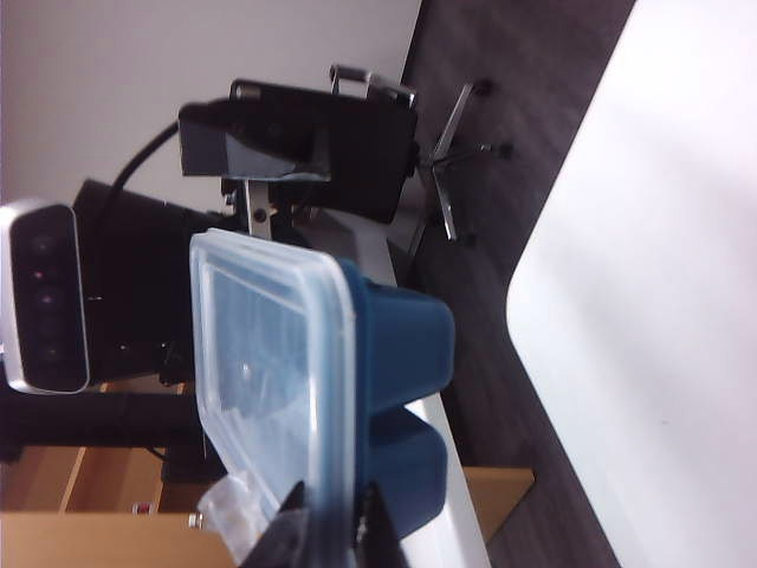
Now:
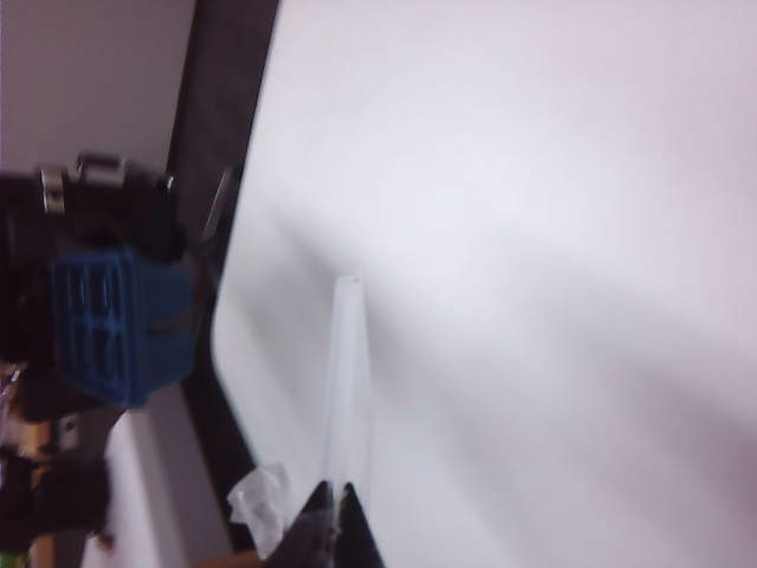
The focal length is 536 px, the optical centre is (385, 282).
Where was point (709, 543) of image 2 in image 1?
out of view
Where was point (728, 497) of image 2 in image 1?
out of view
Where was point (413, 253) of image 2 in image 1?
out of view
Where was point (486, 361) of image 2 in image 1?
out of view
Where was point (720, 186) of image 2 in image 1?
out of view
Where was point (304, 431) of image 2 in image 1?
[671, 484]
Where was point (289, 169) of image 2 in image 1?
[684, 121]
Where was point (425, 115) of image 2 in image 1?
out of view
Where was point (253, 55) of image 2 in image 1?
out of view
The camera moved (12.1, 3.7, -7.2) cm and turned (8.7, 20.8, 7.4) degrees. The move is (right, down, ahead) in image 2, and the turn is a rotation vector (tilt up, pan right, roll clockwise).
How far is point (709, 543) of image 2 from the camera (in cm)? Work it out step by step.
In image 1: out of view, so can't triangulate
Depth by eye ≈ 17.0 cm
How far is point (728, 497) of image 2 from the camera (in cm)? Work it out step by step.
In image 1: out of view, so can't triangulate
Depth by eye ≈ 16.7 cm
